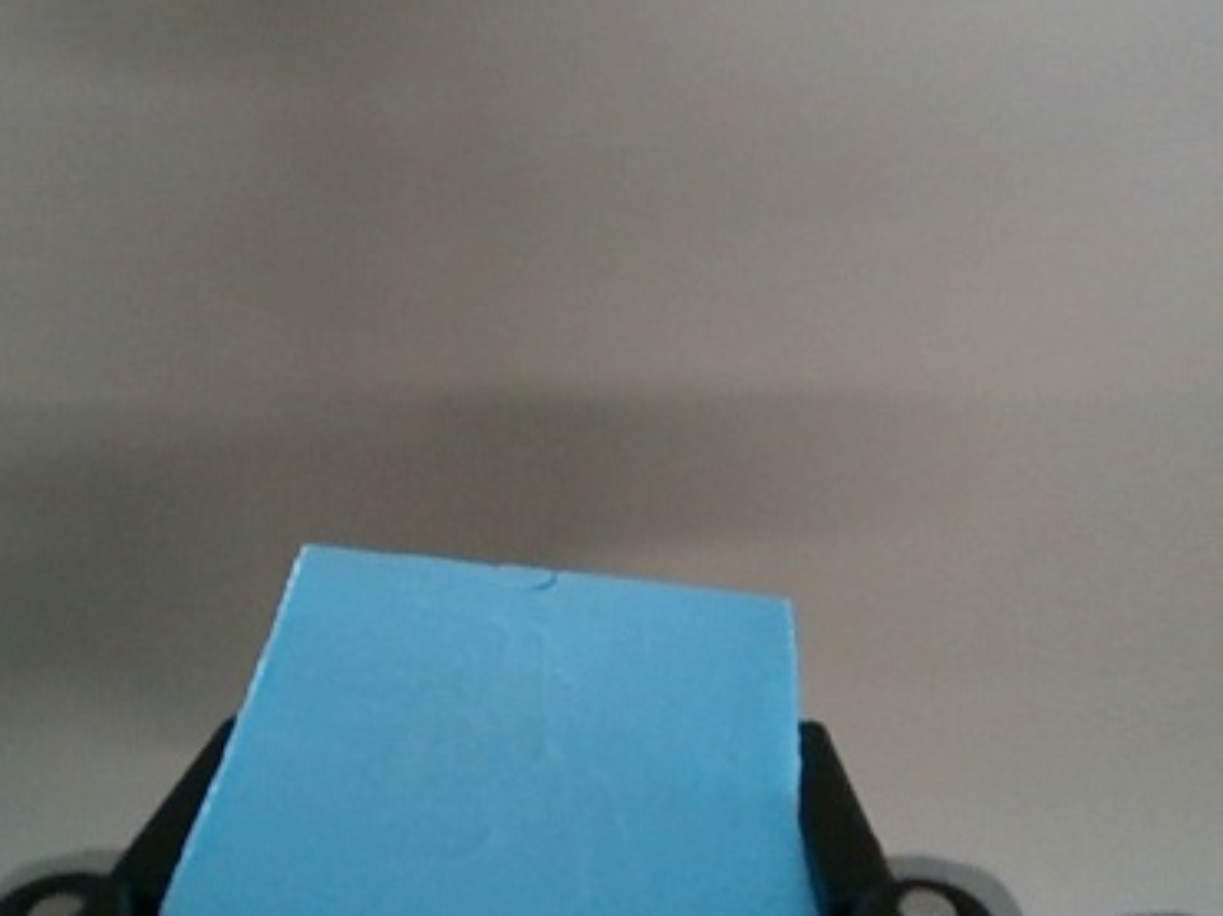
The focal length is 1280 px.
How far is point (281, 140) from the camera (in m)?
0.20
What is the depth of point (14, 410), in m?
0.21
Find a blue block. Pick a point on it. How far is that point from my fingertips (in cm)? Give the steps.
Where the fingertips would meet: at (523, 777), depth ≈ 16.4 cm
Blue block: at (496, 838), depth ≈ 12.1 cm
Ahead = object depth − fingertip depth = 12.1 − 16.4 = -4.3 cm
Right of the fingertips ≈ 0.0 cm
Down from the fingertips ≈ -1.1 cm
Distance = √(ahead² + right² + down²) = √((-4.3)² + 0.0² + (-1.1)²) = 4.4 cm
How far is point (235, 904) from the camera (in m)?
0.11
